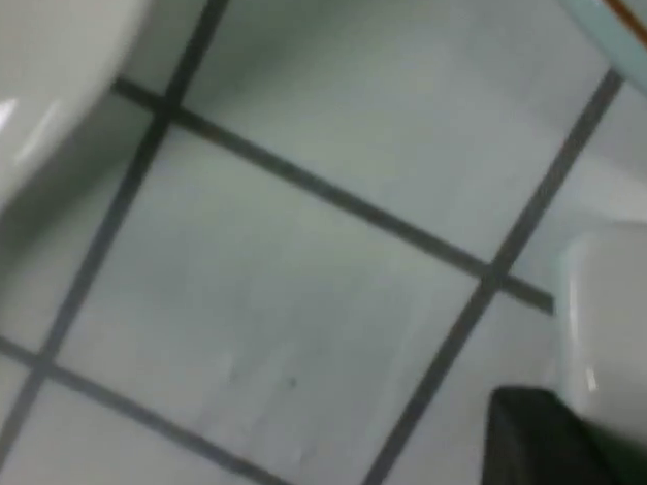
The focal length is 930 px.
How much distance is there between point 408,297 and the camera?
0.404 feet

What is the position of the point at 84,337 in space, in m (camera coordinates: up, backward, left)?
(-0.013, -0.125, 0.032)

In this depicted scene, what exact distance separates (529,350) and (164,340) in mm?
48

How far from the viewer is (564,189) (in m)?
0.120

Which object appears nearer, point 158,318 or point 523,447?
point 523,447

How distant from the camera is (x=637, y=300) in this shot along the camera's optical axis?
0.113 metres

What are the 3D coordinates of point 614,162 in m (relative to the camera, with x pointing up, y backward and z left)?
(0.010, -0.119, -0.036)

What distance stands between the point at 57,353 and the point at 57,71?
0.133 ft

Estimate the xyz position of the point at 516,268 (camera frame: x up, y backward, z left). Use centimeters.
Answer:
(-0.3, -12.2, -2.5)

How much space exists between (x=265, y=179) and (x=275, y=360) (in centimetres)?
2.5

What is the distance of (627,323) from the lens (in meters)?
0.112

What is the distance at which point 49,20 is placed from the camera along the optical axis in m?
0.104

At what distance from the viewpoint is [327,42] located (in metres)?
0.117

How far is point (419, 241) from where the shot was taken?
0.398ft

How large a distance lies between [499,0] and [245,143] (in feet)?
0.118

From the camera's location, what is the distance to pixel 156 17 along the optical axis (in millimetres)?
116

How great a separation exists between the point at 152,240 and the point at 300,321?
22mm

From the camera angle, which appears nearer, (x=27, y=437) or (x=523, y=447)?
(x=523, y=447)

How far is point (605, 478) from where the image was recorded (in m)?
0.094
